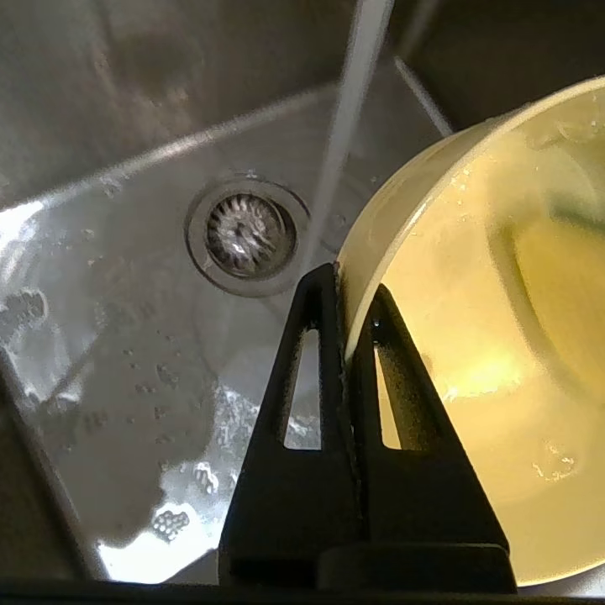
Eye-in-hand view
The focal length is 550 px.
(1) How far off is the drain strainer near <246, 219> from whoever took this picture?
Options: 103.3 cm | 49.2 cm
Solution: 49.2 cm
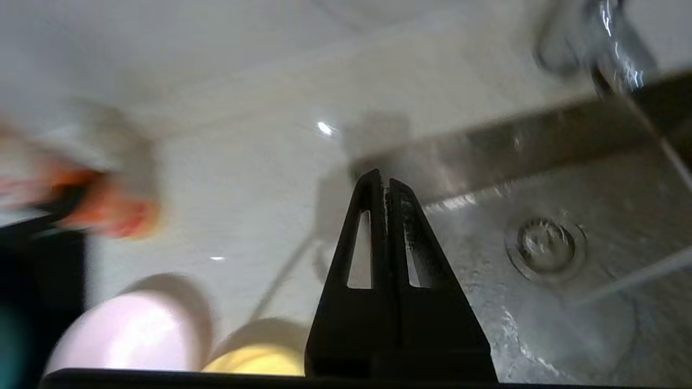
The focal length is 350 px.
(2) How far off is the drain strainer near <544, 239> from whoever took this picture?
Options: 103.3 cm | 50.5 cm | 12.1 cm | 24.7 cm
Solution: 50.5 cm
